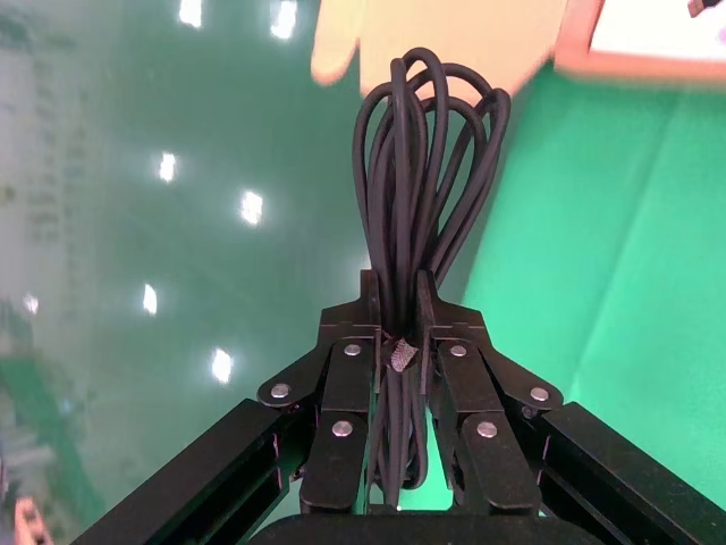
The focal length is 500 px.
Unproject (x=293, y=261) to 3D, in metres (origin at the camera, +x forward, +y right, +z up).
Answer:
(0.597, -0.084, 0.013)

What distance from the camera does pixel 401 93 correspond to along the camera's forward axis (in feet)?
0.49

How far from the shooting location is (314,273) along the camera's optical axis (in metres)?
0.57

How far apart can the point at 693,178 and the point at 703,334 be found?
10.6 cm

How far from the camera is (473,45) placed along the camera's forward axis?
0.40 meters

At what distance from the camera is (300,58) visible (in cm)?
56.3

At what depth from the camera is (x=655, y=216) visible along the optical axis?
345mm

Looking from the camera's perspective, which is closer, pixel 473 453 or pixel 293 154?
pixel 473 453

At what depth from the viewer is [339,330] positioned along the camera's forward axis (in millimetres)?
135

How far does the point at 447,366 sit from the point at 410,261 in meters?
0.05

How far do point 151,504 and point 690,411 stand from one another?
14.68 inches

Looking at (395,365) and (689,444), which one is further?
(689,444)

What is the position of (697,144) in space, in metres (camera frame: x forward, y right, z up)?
(0.326, 0.225, 0.086)

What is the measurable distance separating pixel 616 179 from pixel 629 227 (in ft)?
0.12

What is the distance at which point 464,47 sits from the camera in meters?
0.40

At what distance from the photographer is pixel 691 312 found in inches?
13.13

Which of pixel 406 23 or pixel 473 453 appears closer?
pixel 473 453

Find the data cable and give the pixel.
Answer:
(422, 172)
